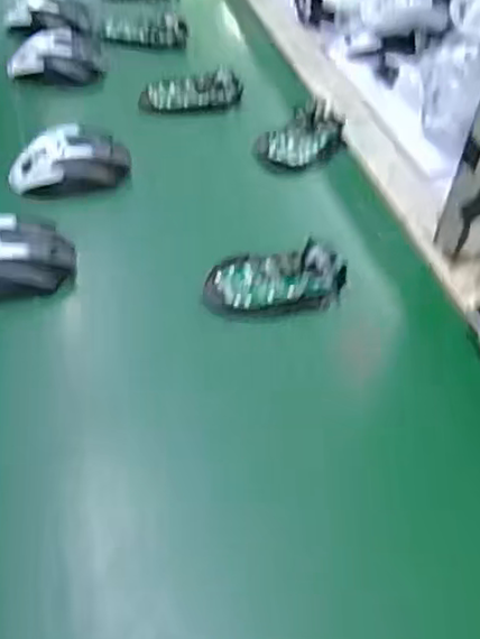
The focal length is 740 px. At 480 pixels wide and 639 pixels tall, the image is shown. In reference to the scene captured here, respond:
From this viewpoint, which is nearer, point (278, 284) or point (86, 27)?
point (278, 284)

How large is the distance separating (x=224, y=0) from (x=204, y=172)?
46.0 centimetres

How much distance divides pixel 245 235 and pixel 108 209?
0.132 meters

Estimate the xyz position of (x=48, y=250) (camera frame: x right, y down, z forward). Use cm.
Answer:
(-15.6, -5.6, 58.7)

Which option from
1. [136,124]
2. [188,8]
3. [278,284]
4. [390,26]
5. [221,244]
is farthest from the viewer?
[188,8]

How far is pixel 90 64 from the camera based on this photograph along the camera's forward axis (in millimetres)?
857

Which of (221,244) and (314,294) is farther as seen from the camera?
(221,244)

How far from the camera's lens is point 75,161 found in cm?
67.8

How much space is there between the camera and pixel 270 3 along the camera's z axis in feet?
3.522

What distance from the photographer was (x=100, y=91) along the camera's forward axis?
2.804ft

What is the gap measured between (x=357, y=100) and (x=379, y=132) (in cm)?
7.8

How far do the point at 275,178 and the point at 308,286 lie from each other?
0.174m

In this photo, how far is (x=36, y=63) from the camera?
2.747 feet

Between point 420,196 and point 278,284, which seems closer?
point 278,284

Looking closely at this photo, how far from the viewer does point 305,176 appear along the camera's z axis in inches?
29.07

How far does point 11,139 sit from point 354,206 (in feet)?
1.182

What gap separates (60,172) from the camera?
67.7cm

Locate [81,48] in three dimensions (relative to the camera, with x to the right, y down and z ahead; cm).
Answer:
(-18.6, -31.6, 85.1)

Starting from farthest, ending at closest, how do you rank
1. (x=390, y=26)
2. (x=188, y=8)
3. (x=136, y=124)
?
1. (x=188, y=8)
2. (x=390, y=26)
3. (x=136, y=124)

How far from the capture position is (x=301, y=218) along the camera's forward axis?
27.56 inches

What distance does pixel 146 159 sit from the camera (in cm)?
75.1

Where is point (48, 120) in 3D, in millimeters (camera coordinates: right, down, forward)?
(-211, -219, 796)

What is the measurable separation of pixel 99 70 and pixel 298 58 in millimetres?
257
